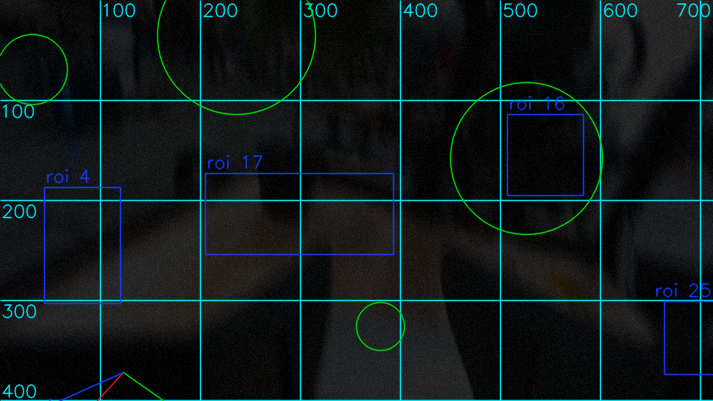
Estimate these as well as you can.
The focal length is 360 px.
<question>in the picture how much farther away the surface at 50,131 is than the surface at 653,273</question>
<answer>237.0 centimeters</answer>
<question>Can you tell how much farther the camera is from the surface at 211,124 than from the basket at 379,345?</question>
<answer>384.8 centimeters</answer>
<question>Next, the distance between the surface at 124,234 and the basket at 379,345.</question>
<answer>35.8 centimeters</answer>
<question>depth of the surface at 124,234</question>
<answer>45.6 centimeters</answer>
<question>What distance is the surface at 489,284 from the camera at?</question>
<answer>7.8 centimeters</answer>
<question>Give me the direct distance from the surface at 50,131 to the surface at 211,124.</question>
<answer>148.0 centimeters</answer>
